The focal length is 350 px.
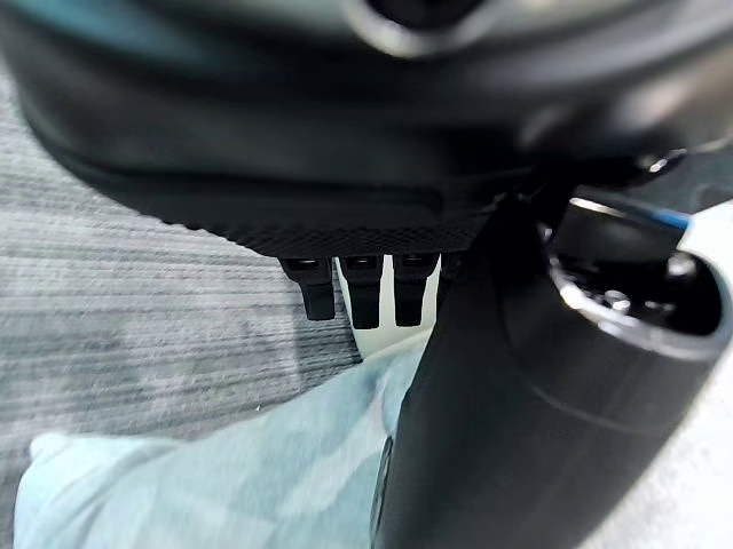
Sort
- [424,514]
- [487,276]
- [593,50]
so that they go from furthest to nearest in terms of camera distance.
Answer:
1. [424,514]
2. [487,276]
3. [593,50]

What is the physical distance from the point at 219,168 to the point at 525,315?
59 millimetres

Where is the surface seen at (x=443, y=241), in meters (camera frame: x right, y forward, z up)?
(0.015, 0.088, 0.012)

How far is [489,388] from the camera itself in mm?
69

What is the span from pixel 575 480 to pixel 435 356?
3.6cm

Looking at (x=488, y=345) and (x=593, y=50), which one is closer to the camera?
(x=593, y=50)

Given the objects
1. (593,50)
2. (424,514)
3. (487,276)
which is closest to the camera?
(593,50)

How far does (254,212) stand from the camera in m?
0.068

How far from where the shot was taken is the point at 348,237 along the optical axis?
8.5 cm

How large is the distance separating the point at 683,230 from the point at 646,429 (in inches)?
1.37

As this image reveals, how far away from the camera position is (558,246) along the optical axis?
0.059 meters

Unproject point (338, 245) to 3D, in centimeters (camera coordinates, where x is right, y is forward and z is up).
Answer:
(-1.2, 9.0, 1.1)

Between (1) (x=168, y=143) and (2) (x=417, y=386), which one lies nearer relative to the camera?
(1) (x=168, y=143)

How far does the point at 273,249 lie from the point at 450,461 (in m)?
0.068

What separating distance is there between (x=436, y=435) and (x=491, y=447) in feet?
0.045

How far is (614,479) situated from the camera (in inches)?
2.70

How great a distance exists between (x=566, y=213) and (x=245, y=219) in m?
0.060

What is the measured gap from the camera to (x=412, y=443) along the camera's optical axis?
0.090 metres

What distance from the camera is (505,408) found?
0.223ft

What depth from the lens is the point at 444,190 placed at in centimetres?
6.6

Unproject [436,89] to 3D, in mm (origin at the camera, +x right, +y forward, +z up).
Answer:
(8, 49, 28)

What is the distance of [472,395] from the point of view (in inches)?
2.85
